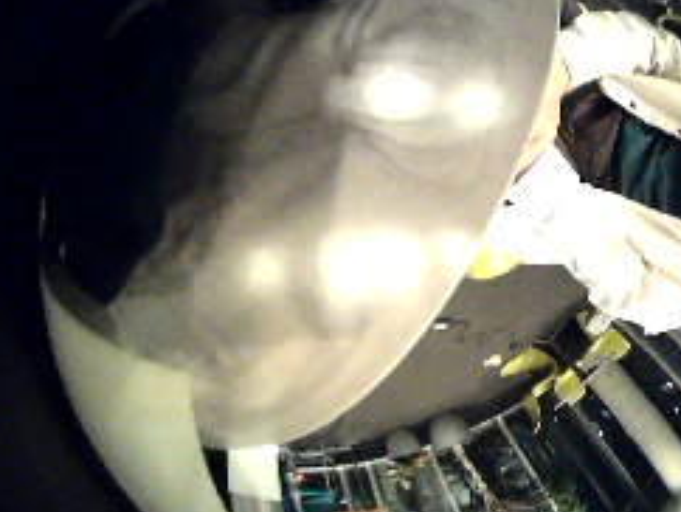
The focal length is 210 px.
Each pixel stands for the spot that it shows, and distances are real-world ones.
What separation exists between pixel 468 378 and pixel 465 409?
108.6 cm

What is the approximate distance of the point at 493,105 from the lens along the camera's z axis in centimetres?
5.0

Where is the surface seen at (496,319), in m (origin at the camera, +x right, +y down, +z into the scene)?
(1.099, 0.495, 1.221)

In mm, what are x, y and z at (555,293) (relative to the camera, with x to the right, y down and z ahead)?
(1769, 368, 1149)

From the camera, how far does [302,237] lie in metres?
0.076

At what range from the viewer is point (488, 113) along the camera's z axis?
0.052m

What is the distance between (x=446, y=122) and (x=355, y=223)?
0.047m

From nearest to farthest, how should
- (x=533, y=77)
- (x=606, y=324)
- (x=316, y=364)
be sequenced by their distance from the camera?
(x=533, y=77)
(x=316, y=364)
(x=606, y=324)

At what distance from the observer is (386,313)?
0.096 metres

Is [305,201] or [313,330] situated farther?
[313,330]

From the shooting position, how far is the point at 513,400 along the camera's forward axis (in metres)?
2.185

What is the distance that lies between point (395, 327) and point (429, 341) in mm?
1410

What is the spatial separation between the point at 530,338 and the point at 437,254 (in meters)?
2.402

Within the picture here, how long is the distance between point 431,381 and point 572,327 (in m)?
2.020

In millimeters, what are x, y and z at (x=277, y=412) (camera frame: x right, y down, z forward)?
(-57, 116, 145)

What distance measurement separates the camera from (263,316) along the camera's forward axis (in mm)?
94

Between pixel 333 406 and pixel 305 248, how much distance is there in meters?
0.129

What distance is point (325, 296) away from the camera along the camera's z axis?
89 mm

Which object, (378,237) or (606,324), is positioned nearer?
(378,237)

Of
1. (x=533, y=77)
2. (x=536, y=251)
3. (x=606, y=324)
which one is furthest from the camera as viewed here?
(x=606, y=324)

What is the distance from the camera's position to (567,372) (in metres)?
1.412

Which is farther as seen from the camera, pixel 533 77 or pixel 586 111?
pixel 586 111

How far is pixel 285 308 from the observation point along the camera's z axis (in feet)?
0.301
